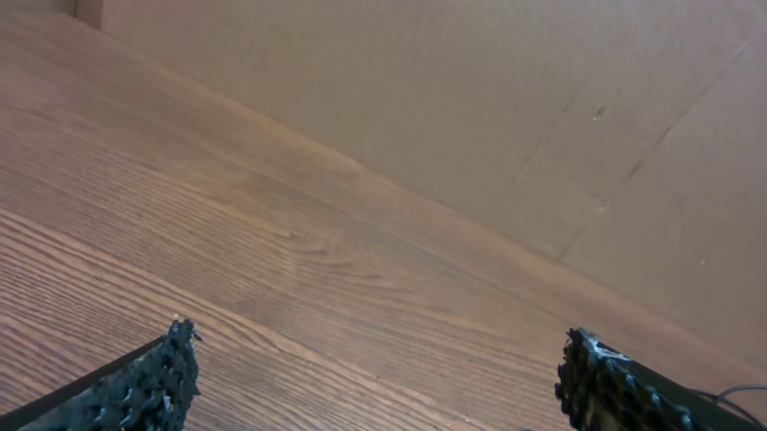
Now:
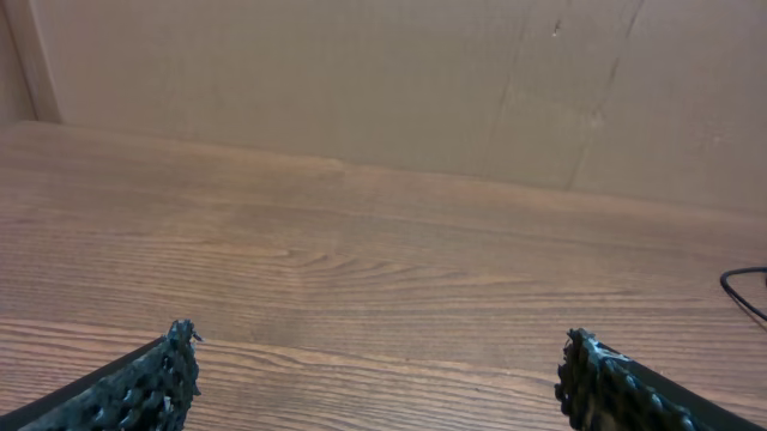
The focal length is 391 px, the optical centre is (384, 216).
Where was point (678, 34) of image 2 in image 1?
[702, 158]
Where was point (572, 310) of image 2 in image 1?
[537, 379]
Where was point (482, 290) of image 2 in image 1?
[460, 332]
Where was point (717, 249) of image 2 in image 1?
[673, 363]
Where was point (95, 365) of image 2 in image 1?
[75, 285]
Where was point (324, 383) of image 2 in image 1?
[295, 375]
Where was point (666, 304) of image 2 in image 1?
hidden
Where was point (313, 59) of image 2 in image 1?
[368, 59]
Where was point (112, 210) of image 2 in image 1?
[129, 133]
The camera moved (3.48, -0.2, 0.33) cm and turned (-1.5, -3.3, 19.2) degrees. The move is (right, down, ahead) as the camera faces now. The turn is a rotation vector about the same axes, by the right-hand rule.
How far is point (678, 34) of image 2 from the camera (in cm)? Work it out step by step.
In image 1: (702, 158)
Lens distortion: small
With the camera's turn undone = (702, 158) rotated by (1.5, 3.3, -19.2) degrees = (702, 33)
Shift in x = 702 - 678 = 24 px
Pixels from centre = 702 - 384 = 318 px
Depth = (focal length * move right - pixels from centre * move ahead) / shift = (391 * 3.48 - 318 * 0.33) / 24 = (1360.68 - 104.94) / 24 = 1255.74 / 24 = 52.3 cm
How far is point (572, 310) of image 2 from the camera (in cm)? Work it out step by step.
In image 1: (537, 379)
Lens distortion: small
With the camera's turn undone = (537, 379) rotated by (1.5, 3.3, -19.2) degrees = (607, 308)
Shift in x = 607 - 572 = 35 px
Pixels from centre = 607 - 384 = 223 px
Depth = (focal length * move right - pixels from centre * move ahead) / shift = (391 * 3.48 - 223 * 0.33) / 35 = (1360.68 - 73.59) / 35 = 1287.09 / 35 = 36.8 cm
